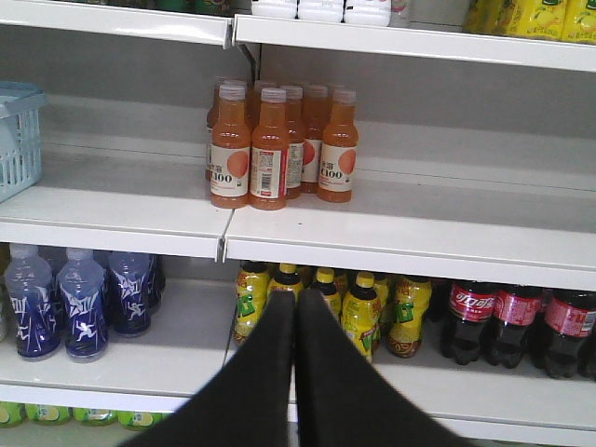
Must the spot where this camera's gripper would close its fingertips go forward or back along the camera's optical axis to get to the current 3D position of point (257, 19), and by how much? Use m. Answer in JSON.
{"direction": "forward", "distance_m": 0.428}

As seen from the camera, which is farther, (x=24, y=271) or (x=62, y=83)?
(x=62, y=83)

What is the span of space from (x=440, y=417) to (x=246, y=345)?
811mm

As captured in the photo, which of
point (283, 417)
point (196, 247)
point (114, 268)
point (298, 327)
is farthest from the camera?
point (114, 268)

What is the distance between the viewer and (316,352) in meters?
0.086

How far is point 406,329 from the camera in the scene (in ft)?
2.909

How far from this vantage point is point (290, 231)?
0.710m

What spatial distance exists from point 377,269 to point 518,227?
296 millimetres

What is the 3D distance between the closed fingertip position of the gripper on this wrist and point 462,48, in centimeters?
53.1

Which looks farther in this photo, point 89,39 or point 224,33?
point 89,39

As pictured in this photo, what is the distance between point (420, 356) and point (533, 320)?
221 mm

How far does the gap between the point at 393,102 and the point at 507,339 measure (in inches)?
20.08

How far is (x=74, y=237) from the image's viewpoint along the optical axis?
2.185 ft

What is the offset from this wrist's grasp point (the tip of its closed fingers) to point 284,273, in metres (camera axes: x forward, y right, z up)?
(0.694, -0.020, -0.082)

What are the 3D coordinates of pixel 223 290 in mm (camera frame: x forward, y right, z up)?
(1084, -171, -188)

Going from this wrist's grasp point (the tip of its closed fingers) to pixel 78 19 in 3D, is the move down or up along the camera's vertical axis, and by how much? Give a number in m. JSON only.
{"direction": "up", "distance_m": 0.260}

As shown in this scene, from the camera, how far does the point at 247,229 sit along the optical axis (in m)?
0.704

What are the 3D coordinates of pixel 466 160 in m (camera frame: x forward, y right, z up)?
(0.973, 0.358, 0.104)

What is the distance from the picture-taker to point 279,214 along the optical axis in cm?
76.7

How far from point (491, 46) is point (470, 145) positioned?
43.1 cm

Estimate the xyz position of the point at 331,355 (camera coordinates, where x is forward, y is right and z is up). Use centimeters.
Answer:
(8.5, 0.6, -2.7)

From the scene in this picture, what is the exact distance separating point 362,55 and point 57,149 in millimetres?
656

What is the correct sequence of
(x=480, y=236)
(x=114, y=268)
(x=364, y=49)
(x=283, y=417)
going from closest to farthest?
1. (x=283, y=417)
2. (x=364, y=49)
3. (x=480, y=236)
4. (x=114, y=268)

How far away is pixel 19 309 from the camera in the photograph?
31.04 inches

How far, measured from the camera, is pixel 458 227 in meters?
0.780

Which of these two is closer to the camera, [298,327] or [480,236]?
[298,327]

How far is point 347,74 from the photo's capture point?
92.1 centimetres
